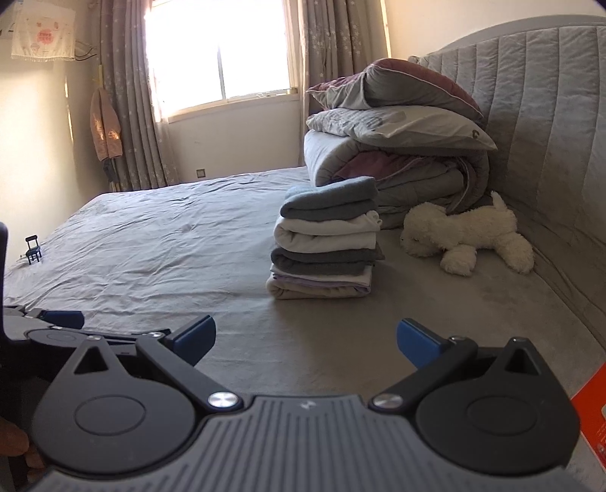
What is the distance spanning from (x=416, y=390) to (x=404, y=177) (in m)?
0.696

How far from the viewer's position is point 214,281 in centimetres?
58.9

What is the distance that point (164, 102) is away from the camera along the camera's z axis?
2.103m

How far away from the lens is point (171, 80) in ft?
6.767

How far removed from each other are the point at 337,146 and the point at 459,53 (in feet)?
2.425

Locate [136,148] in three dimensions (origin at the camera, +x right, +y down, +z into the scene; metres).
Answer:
(-1.544, -0.946, 2.114)

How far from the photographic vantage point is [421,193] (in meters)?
0.683

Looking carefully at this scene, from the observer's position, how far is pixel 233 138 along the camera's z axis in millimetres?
2322

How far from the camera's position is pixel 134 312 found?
51.0 centimetres

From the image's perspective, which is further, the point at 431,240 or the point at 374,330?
the point at 431,240

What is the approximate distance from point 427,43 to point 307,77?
3.687ft

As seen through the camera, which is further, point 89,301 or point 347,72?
point 347,72

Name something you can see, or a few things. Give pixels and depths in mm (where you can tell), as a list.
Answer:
- white plush dog [466, 235]: 526 mm
- tiny blue toy chair [33, 248]
- orange box [593, 416]
- padded headboard [545, 113]
- grey bed sheet [151, 249]: 768 mm

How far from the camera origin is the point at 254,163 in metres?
2.429

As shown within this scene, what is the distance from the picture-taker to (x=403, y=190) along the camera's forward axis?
68.3 cm

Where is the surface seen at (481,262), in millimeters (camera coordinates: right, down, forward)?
(373, 24, 513)

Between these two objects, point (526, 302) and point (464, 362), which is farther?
point (526, 302)

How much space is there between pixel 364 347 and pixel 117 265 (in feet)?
2.375
